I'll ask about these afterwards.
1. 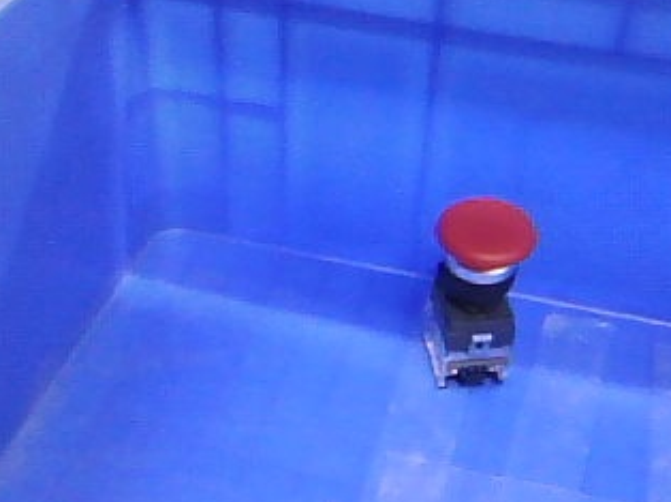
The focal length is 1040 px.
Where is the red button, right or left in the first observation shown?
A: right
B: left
A

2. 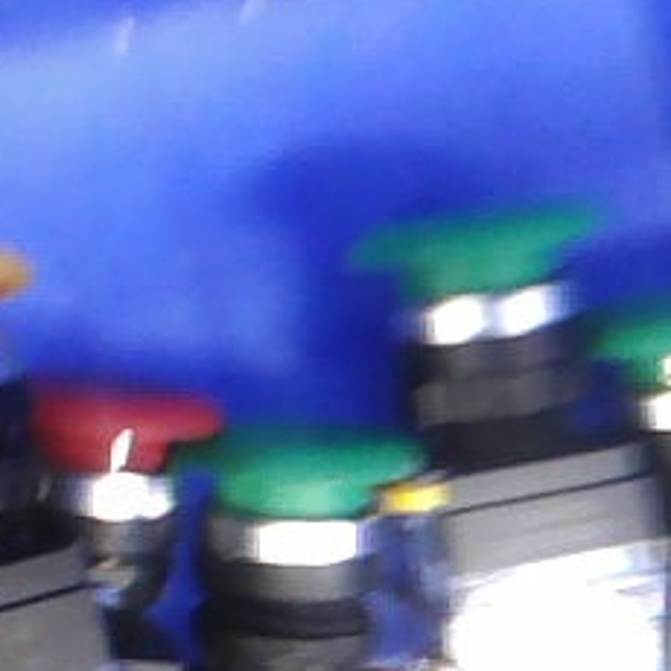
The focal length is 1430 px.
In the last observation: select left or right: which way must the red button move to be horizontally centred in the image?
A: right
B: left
A

